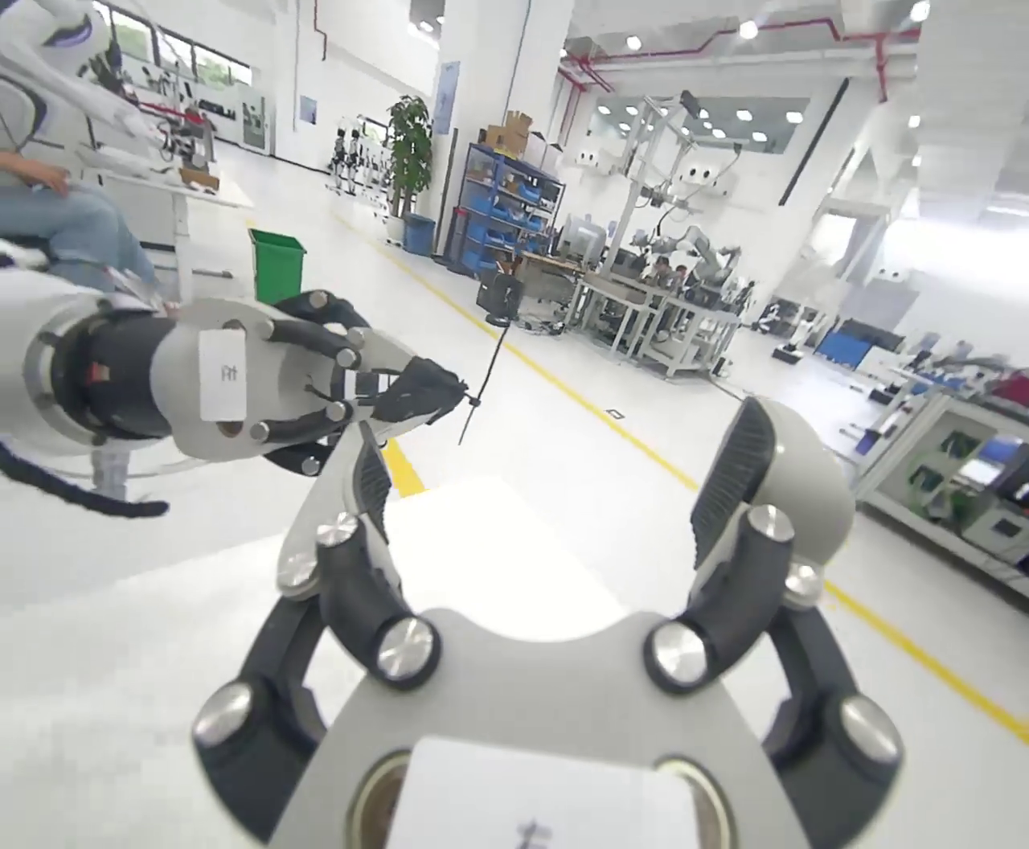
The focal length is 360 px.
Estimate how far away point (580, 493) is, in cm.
176.9
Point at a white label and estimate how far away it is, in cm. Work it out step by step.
Position in the image: (223, 349)
Edges: (222, 330), (223, 420)
Apparent size = √((223 - 222)² + (420 - 330)²) = 90 px
Real size ≈ 3.9 cm
Depth = focal length × real size / apparent size = 360 × 3.9 / 90 = 15.6 cm
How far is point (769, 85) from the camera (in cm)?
519.0
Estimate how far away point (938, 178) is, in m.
4.675
